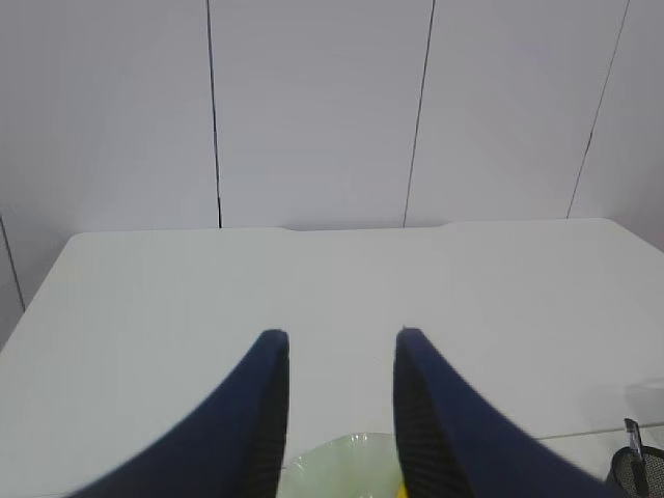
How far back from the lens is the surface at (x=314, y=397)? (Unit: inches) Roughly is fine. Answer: It's roughly 24 in from the lens.
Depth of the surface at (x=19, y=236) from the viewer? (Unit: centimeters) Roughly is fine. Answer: The surface at (x=19, y=236) sits about 92 cm away.
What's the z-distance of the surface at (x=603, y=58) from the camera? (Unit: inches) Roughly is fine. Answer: Looks like 37 in.
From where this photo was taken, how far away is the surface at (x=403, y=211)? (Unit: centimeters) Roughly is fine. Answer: 103 cm, roughly.
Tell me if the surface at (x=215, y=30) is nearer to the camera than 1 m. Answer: Yep
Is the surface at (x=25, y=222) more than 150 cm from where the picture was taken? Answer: Nope
